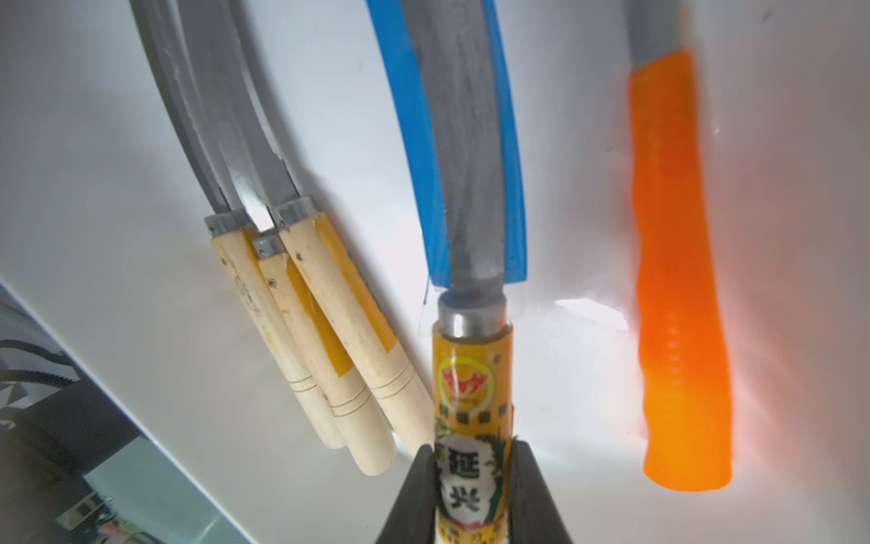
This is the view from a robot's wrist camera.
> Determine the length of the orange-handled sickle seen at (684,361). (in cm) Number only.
14.9
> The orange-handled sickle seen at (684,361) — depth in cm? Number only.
10.5
